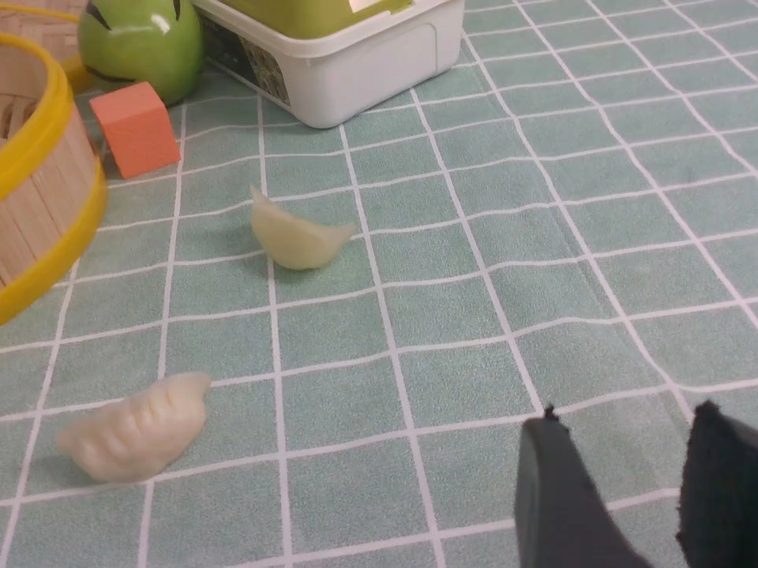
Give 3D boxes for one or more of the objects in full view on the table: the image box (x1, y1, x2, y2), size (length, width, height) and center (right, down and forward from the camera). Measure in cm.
- beige ginger piece: [56, 372, 211, 483], [5.6, 2.5, 2.2], [-8.5, 5.4, 25.6] cm

